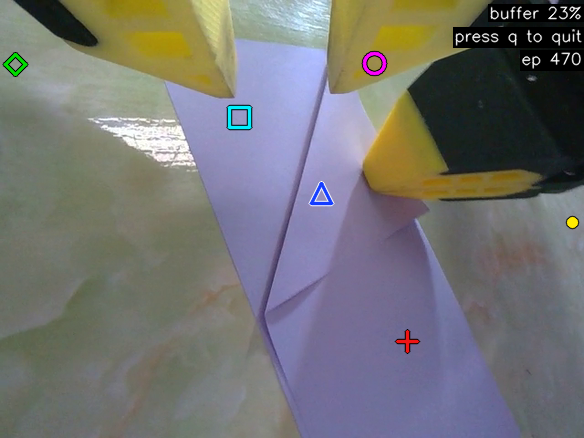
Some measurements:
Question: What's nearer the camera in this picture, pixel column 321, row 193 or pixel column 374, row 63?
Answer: pixel column 374, row 63

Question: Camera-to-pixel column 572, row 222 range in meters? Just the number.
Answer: 0.312

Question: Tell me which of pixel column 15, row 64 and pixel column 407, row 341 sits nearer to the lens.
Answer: pixel column 15, row 64

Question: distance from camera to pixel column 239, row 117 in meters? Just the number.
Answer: 0.131

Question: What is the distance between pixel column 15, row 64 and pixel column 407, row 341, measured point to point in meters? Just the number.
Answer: 0.157

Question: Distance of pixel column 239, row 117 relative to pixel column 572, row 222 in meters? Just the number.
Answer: 0.327

